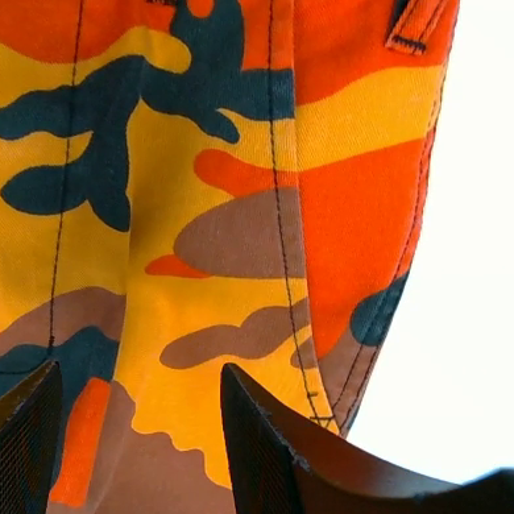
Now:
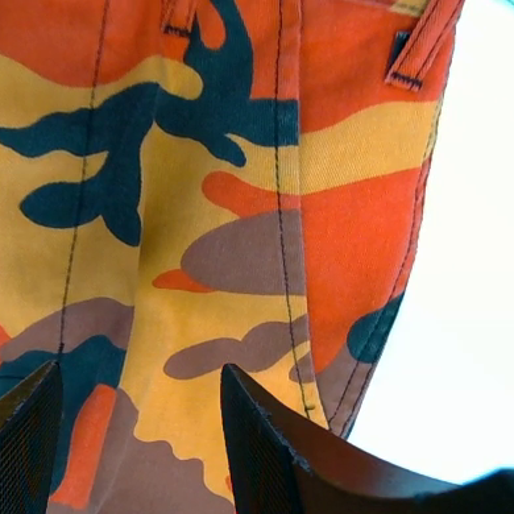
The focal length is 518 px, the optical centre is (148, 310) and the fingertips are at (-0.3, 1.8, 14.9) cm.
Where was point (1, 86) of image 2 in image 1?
out of view
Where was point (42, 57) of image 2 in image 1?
[18, 31]
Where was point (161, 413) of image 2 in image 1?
[159, 404]
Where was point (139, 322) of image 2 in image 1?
[131, 311]
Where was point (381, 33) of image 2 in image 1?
out of view
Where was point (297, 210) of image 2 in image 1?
[294, 187]
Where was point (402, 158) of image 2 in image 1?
[405, 128]
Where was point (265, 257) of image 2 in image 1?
[262, 239]
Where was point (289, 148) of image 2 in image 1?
[284, 121]
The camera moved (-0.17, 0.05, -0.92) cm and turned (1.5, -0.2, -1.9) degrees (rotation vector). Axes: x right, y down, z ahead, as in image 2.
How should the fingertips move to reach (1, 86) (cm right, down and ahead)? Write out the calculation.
Match in image 1: out of view, so can't triangulate
Depth by eye ≈ 16.1 cm
Right of the camera = (x - centre x) · depth / focal length = (1 - 148) · 16.1 / 518 = -4.6 cm
Down from the camera = (y - centre y) · depth / focal length = (86 - 310) · 16.1 / 518 = -7.0 cm
Offset = (right, down, depth) - fingertips = (-4.6, -7.0, 16.1) - (-0.3, 1.8, 14.9) = (-4.3, -8.8, 1.2) cm
If I closed now, would that point be between the fingertips? no
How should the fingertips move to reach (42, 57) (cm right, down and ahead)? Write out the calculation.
Match in image 1: (18, 31)
Lens distortion: small
Corrected for the turn = (18, 31) rotated by (-1.5, 0.2, 1.9) degrees = (31, 44)
Shift in y = 44 - 57 = -13 px
Pixels from centre = 44 - 310 = -266 px
Depth = (focal length · move down - pixels from centre · move ahead) / shift = (518 · 0.05 - (-266) · (-0.92)) / (-13) = (25.9 - 244.72) / (-13) = -218.82 / (-13) = 16.8 cm
Right of the camera = (x - centre x) · depth / focal length = (42 - 148) · 16.8 / 518 = -3.4 cm
Down from the camera = (y - centre y) · depth / focal length = (57 - 310) · 16.8 / 518 = -8.2 cm
Offset = (right, down, depth) - fingertips = (-3.4, -8.2, 16.8) - (-0.3, 1.8, 14.9) = (-3.1, -10.0, 1.9) cm
If I closed now, would that point be between the fingertips? no
